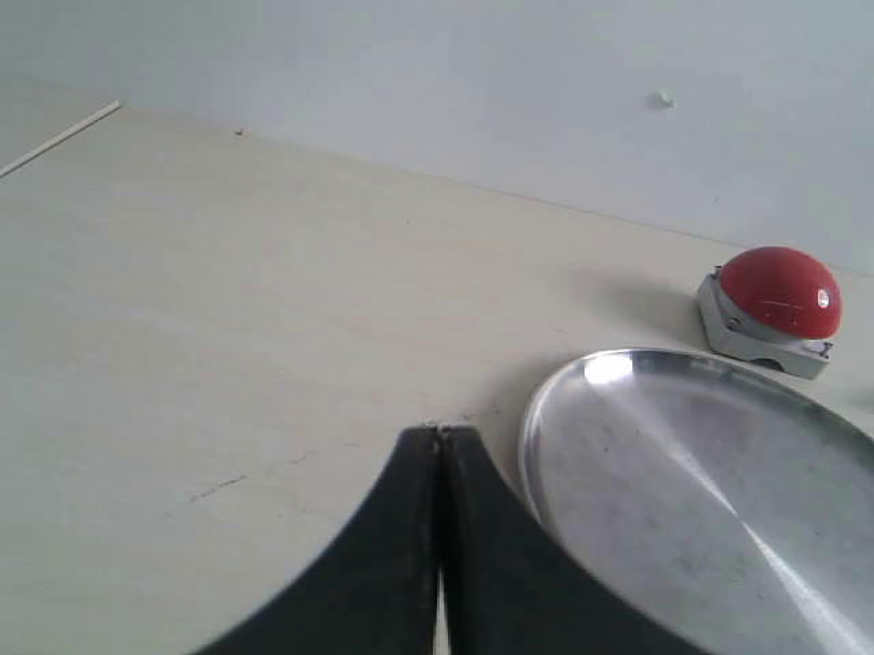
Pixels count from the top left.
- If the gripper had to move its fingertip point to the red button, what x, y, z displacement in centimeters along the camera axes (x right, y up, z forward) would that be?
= 24.8, 4.0, 37.2
